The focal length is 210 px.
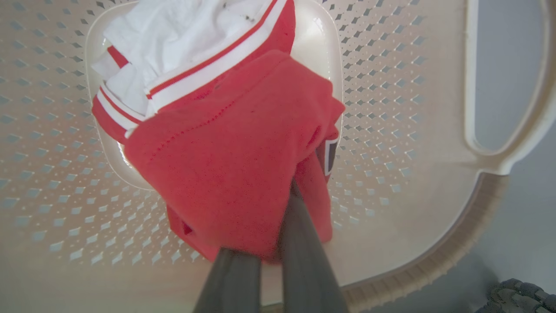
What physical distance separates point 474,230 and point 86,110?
303 mm

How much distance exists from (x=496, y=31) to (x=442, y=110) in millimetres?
249

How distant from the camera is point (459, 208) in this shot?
0.121 metres

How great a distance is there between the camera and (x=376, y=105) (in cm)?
19.9

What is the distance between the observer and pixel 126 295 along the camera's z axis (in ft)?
0.399

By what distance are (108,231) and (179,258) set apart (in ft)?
0.215

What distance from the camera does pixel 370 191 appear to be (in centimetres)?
18.3

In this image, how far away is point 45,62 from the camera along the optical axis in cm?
15.3

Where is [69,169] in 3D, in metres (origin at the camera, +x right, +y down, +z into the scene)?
(-0.170, 0.015, 0.169)

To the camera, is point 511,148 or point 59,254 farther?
point 59,254

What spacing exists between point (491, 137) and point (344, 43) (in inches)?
10.04

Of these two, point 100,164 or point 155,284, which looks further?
point 100,164

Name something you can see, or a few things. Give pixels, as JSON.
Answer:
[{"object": "red clothes", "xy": [226, 152]}]

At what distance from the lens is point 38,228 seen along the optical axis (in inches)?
5.29

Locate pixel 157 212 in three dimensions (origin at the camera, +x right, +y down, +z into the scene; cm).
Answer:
(-10.7, 5.5, 19.2)

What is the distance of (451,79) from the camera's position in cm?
13.1

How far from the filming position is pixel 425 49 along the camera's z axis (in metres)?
0.145

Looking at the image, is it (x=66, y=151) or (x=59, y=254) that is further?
(x=66, y=151)
